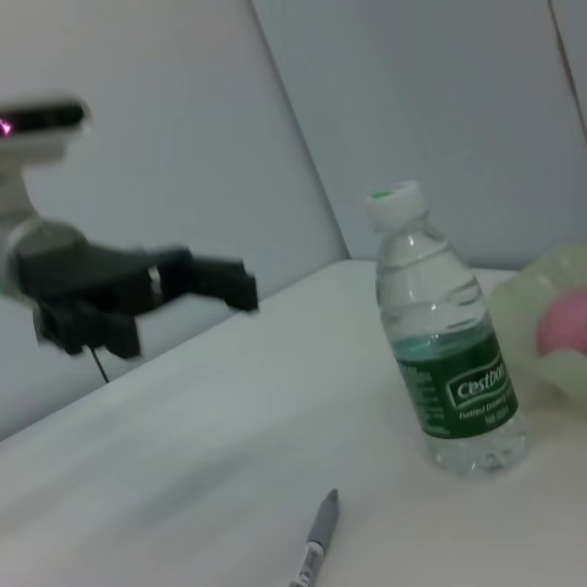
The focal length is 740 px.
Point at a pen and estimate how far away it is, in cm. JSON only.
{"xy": [322, 531], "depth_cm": 43.8}
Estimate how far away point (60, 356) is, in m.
0.89
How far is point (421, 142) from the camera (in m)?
0.77
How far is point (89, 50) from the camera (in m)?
0.85
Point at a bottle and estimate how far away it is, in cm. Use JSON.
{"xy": [435, 321], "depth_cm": 41.6}
